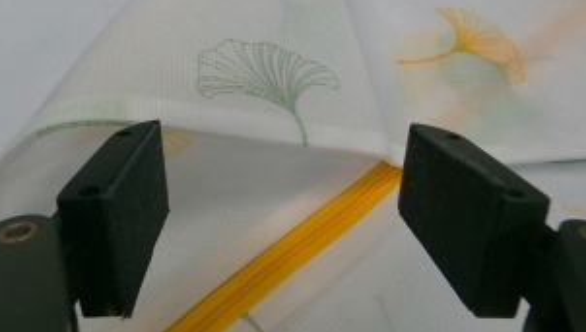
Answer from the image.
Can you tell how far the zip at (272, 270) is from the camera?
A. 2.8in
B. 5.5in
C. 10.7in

B

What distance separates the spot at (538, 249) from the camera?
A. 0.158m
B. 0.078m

B

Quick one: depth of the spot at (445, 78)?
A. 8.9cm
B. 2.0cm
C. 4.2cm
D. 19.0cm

D

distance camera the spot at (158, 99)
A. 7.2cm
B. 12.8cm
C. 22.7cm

B

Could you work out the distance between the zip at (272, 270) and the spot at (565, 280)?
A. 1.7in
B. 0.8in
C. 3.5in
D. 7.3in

C

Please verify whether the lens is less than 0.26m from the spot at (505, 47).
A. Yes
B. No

A

